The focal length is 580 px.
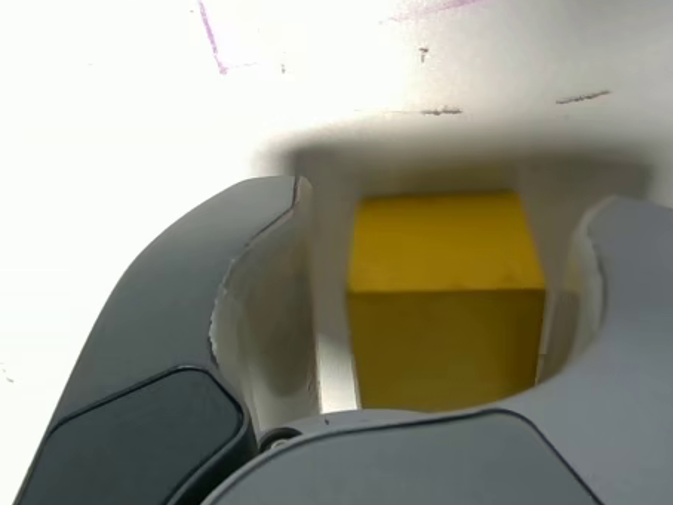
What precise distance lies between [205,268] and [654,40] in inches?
4.17

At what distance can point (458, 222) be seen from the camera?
135mm

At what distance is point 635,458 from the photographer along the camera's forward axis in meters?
0.058

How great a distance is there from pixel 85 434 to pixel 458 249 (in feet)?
0.276

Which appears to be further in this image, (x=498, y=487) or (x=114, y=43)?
(x=114, y=43)

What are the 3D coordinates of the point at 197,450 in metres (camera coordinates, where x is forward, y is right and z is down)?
(0.065, -0.016, 0.022)

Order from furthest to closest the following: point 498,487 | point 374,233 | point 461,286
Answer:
point 374,233 → point 461,286 → point 498,487

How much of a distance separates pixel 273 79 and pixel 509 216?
0.064 meters

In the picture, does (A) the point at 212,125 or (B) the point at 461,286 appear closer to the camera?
(B) the point at 461,286

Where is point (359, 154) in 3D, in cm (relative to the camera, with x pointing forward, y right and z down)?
(14.6, 0.6, -2.5)

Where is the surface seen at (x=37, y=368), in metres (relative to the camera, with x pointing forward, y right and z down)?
(0.208, -0.110, 0.043)

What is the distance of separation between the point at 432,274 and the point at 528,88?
50 millimetres

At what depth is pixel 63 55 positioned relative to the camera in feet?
0.454

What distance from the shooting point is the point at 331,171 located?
15.0 centimetres

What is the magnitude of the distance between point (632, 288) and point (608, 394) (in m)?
0.020

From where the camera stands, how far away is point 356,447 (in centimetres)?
6.0

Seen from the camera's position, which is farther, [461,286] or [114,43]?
[114,43]

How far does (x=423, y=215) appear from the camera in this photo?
0.141 m

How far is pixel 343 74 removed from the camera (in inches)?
5.32

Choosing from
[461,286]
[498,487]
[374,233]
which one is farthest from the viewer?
[374,233]

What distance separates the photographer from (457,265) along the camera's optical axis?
121 mm

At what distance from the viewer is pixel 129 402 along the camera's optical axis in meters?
0.071

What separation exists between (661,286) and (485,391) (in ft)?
0.178
